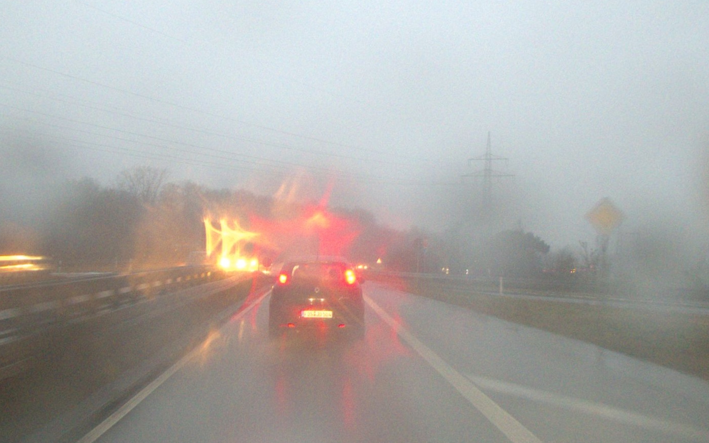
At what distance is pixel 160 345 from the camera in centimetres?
1227

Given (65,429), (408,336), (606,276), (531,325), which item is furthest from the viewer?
(531,325)

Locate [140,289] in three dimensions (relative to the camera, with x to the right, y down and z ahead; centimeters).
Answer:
(-372, 112, 1414)

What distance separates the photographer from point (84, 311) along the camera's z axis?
11.3 metres

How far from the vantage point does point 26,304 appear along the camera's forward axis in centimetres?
835

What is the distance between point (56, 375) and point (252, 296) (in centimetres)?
429

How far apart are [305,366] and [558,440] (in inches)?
261

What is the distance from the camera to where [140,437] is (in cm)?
680

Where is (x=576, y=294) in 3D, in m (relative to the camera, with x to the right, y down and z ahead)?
(4.73, 1.49, 17.64)

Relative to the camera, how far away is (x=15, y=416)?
22.4ft

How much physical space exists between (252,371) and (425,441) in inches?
240

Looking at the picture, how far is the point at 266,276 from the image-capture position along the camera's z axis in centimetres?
1280

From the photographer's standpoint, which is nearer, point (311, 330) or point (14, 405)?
point (14, 405)

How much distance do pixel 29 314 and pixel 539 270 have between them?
1175 cm

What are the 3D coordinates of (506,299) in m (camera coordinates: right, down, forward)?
(6.24, 3.05, 33.80)

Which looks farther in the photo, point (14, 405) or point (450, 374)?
point (450, 374)

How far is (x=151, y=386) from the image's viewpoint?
9250mm

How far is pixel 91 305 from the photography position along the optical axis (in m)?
11.3

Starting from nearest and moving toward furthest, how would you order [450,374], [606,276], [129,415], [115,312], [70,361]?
[129,415]
[70,361]
[450,374]
[115,312]
[606,276]

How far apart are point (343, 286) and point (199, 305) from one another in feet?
27.6

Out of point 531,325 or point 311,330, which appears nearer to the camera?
point 311,330

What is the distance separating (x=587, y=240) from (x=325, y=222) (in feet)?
23.4

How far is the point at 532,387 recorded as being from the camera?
954 cm
